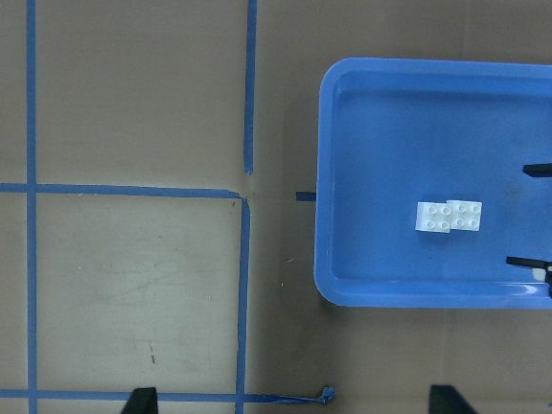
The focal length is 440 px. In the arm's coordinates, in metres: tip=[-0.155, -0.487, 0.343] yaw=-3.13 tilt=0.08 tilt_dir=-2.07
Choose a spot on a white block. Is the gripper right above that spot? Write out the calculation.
White block: pixel (432, 216)
Going straight down, the gripper lands at: (262, 269)
Gap right in the picture ≈ 0.189 m
Gap up in the picture ≈ 0.058 m
Picture right, in the arm's axes = (cos(yaw), sin(yaw)) = (cos(-3.13), sin(-3.13)) = (-1.000, -0.012)
Picture up, in the arm's axes = (-sin(yaw), cos(yaw)) = (0.012, -1.000)
Move = gap right * picture right + gap up * picture up = 0.189 * (-1.000, -0.012) + 0.058 * (0.012, -1.000) = (-0.188, -0.060) m
Goal = tip + move = (-0.155, -0.487) + (-0.188, -0.060) = (-0.343, -0.547) m
Distance to move = sqrt((-0.188)^2 + (-0.060)^2) = 0.197 m
Lined up (within 0.02 m)? 0.197 >= 0.02, so no
